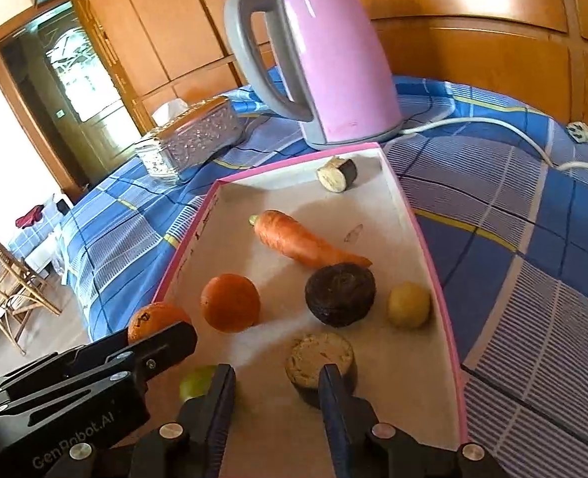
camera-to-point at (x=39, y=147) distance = 175cm
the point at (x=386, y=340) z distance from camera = 16cm
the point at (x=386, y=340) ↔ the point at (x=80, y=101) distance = 455cm
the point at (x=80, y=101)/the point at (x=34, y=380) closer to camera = the point at (x=34, y=380)
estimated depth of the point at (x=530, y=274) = 17cm
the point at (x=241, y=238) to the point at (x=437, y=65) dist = 42cm
